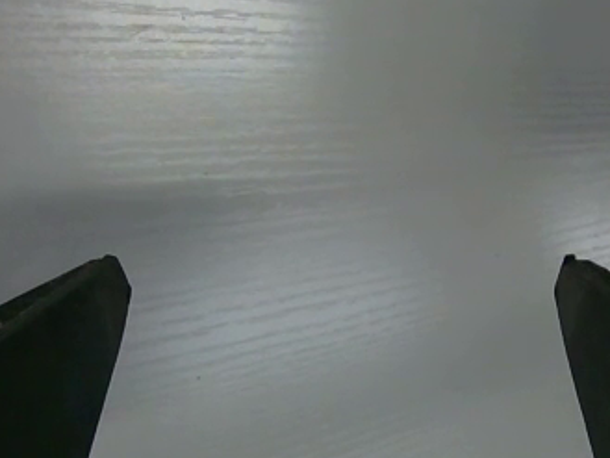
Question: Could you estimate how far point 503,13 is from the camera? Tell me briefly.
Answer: Its depth is about 248 millimeters.

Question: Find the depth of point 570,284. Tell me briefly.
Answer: Roughly 141 millimeters from the viewpoint.

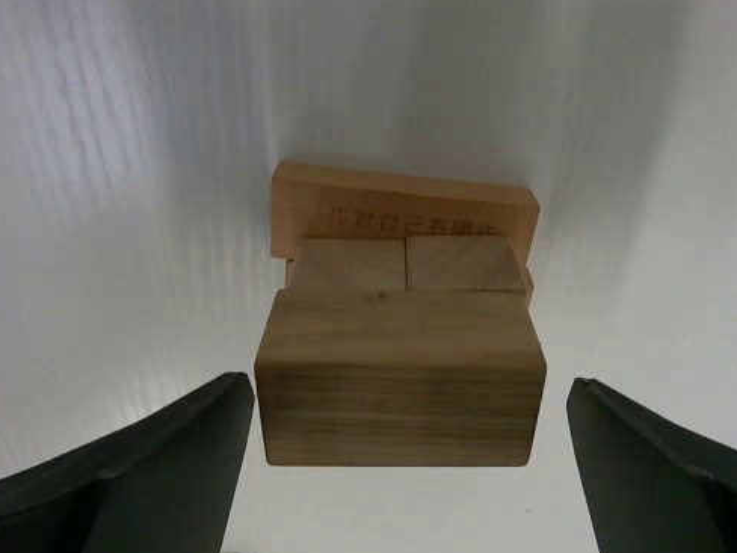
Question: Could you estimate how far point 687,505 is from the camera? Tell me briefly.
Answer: Its depth is about 80 millimeters.

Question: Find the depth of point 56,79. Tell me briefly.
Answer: Roughly 166 millimeters from the viewpoint.

